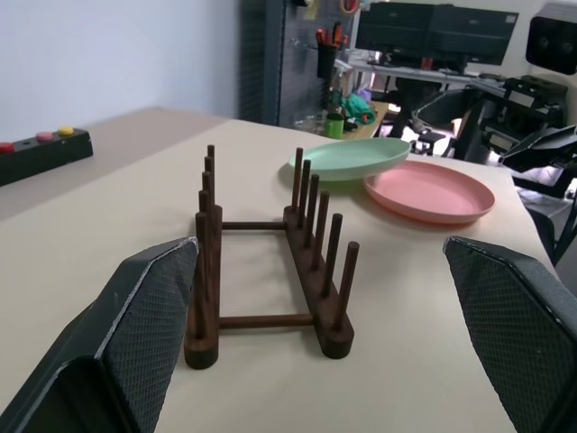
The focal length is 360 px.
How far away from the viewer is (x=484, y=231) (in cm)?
46.1

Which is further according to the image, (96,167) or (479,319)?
(96,167)

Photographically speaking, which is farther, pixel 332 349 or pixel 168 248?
pixel 332 349

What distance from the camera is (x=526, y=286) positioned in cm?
7.0

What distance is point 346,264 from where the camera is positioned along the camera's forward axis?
0.24 metres

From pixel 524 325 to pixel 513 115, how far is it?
0.975 feet

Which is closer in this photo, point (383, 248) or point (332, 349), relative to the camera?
point (332, 349)

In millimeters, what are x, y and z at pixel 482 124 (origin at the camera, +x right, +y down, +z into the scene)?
(179, -88, 323)

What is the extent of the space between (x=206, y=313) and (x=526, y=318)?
0.23 metres

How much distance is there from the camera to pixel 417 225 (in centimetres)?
45.7

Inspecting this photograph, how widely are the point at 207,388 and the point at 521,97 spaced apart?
1.082 ft

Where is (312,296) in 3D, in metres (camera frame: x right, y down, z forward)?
(0.021, 0.064, 0.299)

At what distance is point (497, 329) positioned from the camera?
0.08 m

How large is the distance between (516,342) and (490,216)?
49.3 centimetres

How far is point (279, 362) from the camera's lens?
0.833 feet

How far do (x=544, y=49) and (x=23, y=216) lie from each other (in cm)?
53.0

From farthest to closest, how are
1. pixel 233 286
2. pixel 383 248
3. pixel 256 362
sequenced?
pixel 383 248
pixel 233 286
pixel 256 362

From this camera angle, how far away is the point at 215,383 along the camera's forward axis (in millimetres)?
235

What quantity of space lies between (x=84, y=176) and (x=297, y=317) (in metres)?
0.40

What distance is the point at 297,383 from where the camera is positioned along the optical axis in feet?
0.79

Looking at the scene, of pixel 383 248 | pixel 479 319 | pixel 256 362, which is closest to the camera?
pixel 479 319

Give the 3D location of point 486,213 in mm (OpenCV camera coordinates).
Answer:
(262, -8, 464)

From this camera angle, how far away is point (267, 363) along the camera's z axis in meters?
0.25
